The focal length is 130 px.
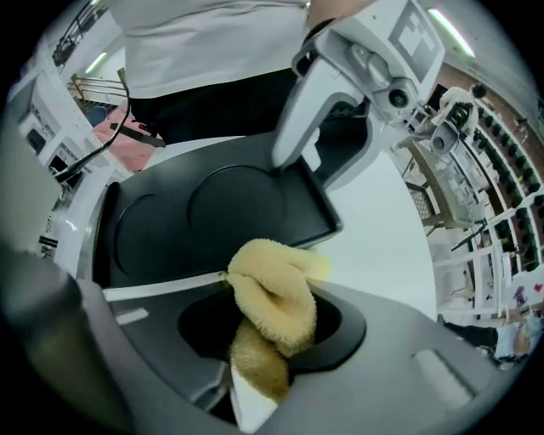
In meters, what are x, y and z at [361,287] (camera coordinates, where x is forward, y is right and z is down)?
(0.180, 0.153, 0.130)

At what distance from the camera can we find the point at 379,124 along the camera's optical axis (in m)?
0.08

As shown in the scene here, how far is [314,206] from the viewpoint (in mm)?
109

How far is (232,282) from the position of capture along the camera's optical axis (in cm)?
7.5

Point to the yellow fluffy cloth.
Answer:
(272,298)

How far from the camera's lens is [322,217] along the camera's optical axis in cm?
10.5

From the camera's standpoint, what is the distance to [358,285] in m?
0.18

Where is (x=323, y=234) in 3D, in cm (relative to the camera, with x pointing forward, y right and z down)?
(10.0, 4.0, 1.7)

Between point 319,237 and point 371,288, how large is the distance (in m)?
0.20

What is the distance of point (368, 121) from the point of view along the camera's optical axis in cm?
8.0

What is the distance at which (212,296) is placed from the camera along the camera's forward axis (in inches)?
2.25

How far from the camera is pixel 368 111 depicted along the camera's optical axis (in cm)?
7.4
